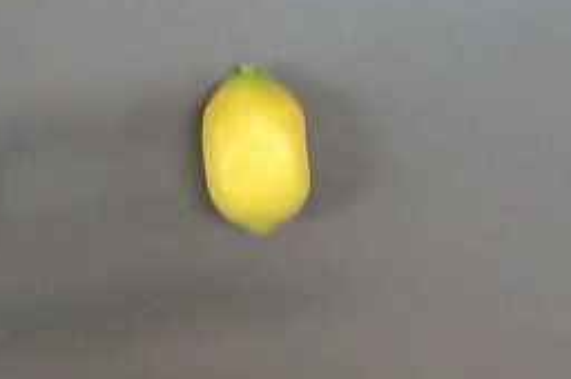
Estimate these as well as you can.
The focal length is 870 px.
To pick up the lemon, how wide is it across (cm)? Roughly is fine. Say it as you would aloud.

six centimetres

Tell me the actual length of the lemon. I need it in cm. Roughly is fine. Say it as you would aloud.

nine centimetres

